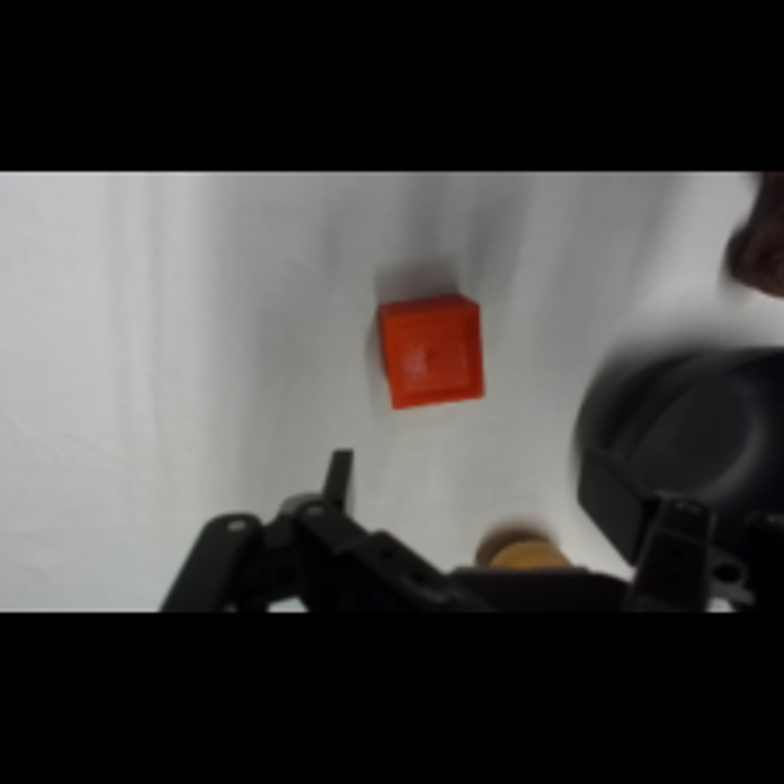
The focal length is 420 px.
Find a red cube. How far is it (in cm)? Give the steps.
Location: (432, 348)
Endpoints: (382, 356), (482, 344)
Span in the image = √((482 - 382)² + (356 - 344)²) = 101 px
Actual span ≈ 5.8 cm
Depth = focal length × actual span / span in the image = 420 × 5.8 / 101 = 24.1 cm
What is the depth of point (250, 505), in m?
0.33
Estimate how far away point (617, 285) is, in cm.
28.3
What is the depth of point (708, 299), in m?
0.29
